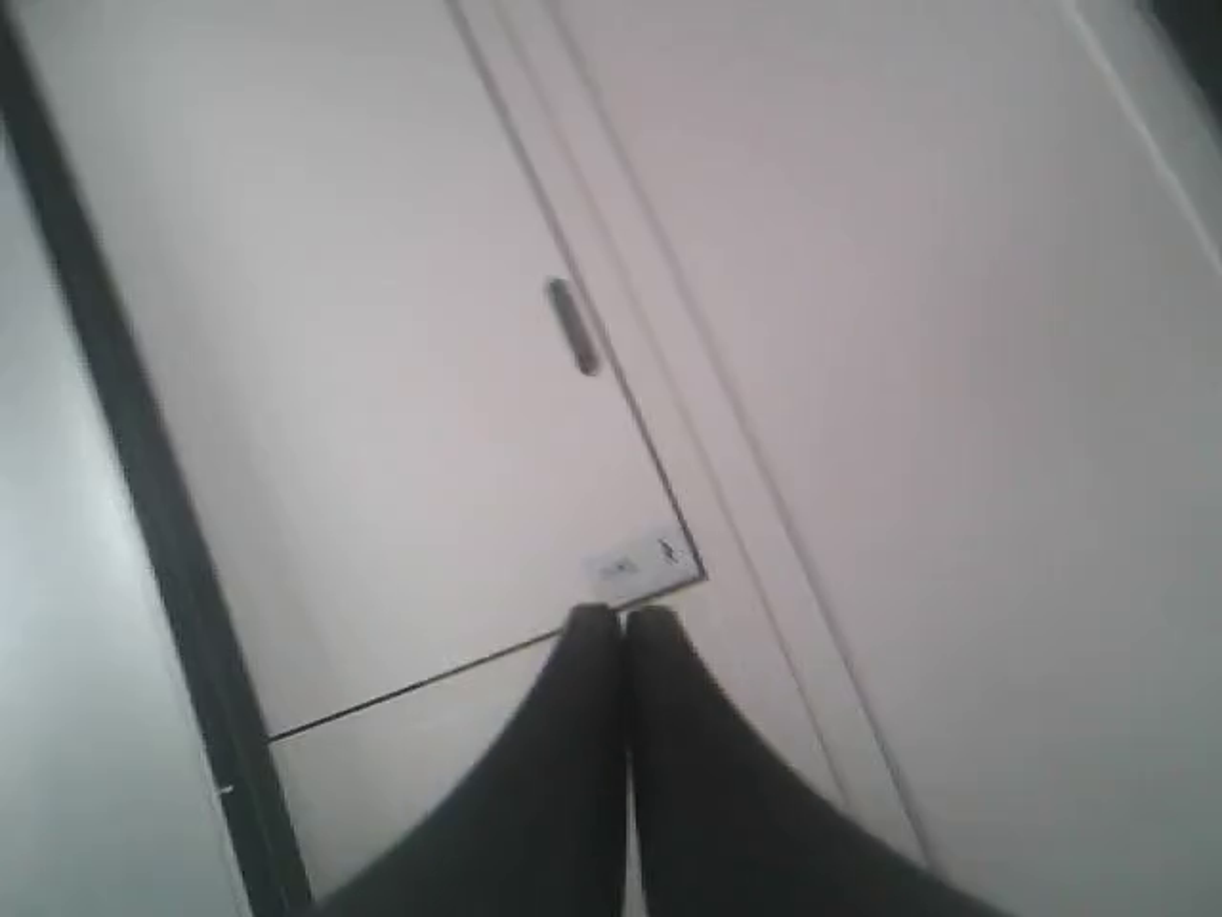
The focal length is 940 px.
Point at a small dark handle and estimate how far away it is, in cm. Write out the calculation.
Location: (568, 325)
Endpoints: (552, 277), (593, 375)
Span in the image = √((593 − 552)² + (375 − 277)²) = 106 px
Real span ≈ 15.4 cm
Distance = focal length × real span / span in the image = 940 × 15.4 / 106 = 136.6 cm
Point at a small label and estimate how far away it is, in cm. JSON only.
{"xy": [631, 564], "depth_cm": 126.6}
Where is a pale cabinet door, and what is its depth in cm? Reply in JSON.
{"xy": [382, 383], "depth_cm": 138.6}
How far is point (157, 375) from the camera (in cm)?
146.6
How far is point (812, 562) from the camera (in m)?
1.21
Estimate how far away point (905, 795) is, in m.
1.16
